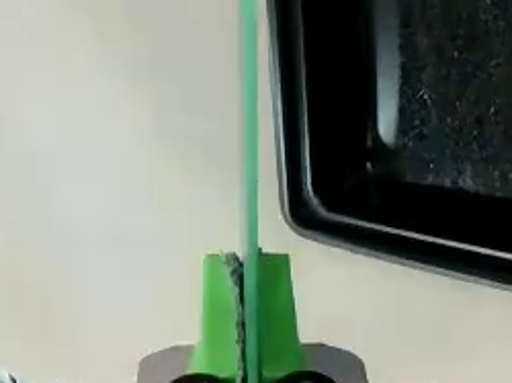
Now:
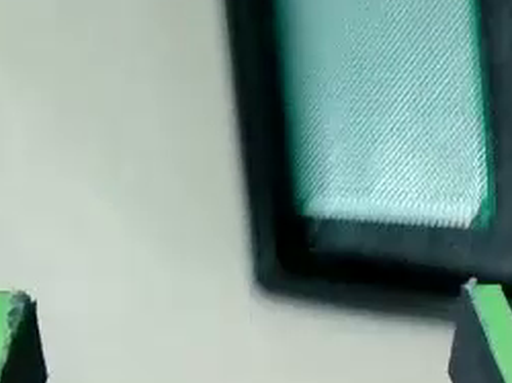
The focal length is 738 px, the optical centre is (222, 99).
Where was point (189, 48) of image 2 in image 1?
out of view
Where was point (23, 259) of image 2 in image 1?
[14, 155]
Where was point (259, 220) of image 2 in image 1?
[301, 128]
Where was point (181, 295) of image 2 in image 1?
[197, 212]
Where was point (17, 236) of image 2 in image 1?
[6, 128]
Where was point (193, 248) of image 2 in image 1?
[213, 154]
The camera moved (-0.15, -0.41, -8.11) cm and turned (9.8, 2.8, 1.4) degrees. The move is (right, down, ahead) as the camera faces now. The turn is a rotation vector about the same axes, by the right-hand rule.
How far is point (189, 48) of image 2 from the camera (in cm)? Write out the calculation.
In image 1: out of view, so can't triangulate
Depth by eye ≈ 32.9 cm
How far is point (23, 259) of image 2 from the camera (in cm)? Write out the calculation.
In image 1: (14, 155)
Lens distortion: too large to triangulate
Depth by eye ≈ 43.1 cm
